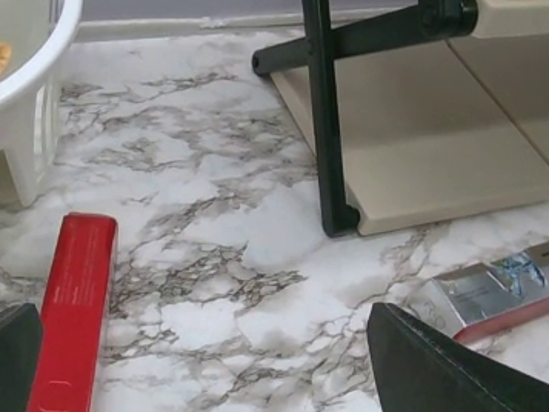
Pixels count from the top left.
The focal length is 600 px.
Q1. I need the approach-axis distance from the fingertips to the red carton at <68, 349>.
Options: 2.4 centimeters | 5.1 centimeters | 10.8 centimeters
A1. 10.8 centimeters

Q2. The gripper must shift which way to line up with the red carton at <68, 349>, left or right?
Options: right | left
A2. left

